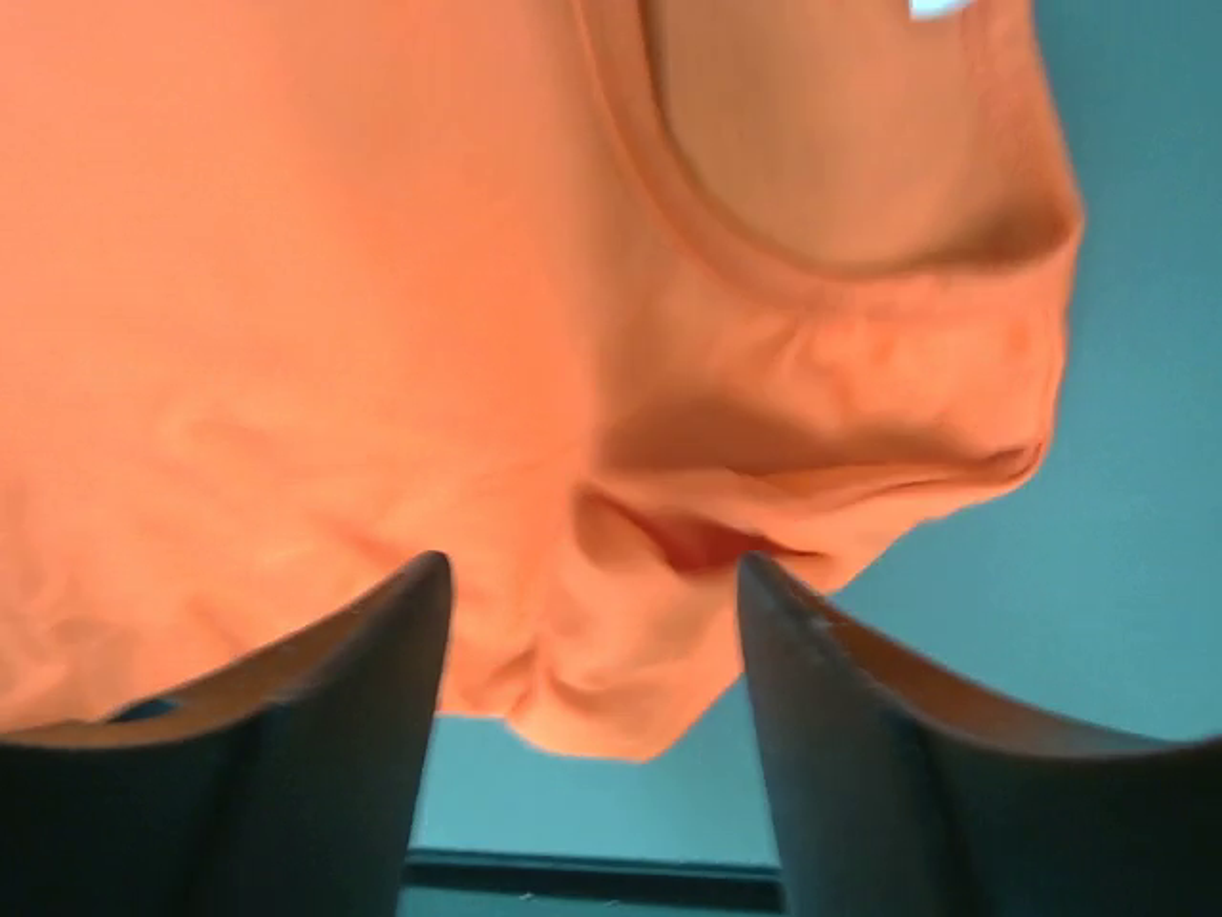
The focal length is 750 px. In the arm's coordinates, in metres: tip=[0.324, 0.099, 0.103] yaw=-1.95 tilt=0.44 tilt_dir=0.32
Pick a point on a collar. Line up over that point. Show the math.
Collar: pixel (842, 230)
Spot straight below the gripper: (679, 389)
Offset right in the picture ≈ 0.039 m
Offset up in the picture ≈ 0.050 m
Picture right, in the arm's axes = (cos(yaw), sin(yaw)) = (cos(-1.95), sin(-1.95)) = (-0.370, -0.929)
Picture up, in the arm's axes = (-sin(yaw), cos(yaw)) = (0.929, -0.370)
Move = offset right × picture right + offset up × picture up = 0.039 × (-0.370, -0.929) + 0.050 × (0.929, -0.370) = (0.032, -0.055) m
Goal = tip + move = (0.324, 0.099) + (0.032, -0.055) = (0.356, 0.044) m
Length of the move = √(0.032² + (-0.055)²) = 0.064 m
Lined up before the move (within 0.02 m)? 0.064 ≥ 0.02, so no
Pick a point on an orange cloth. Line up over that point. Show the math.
Orange cloth: pixel (382, 306)
Spot straight below the gripper: (679, 389)
Offset right in the picture ≈ -0.096 m
Offset up in the picture ≈ 0.016 m
Picture right, in the arm's axes = (cos(yaw), sin(yaw)) = (cos(-1.95), sin(-1.95)) = (-0.370, -0.929)
Picture up, in the arm's axes = (-sin(yaw), cos(yaw)) = (0.929, -0.370)
Move = offset right × picture right + offset up × picture up = -0.096 × (-0.370, -0.929) + 0.016 × (0.929, -0.370) = (0.050, 0.083) m
Goal = tip + move = (0.324, 0.099) + (0.050, 0.083) = (0.374, 0.182) m
Length of the move = √(0.050² + 0.083²) = 0.097 m
Lined up before the move (within 0.02 m)? 0.097 ≥ 0.02, so no
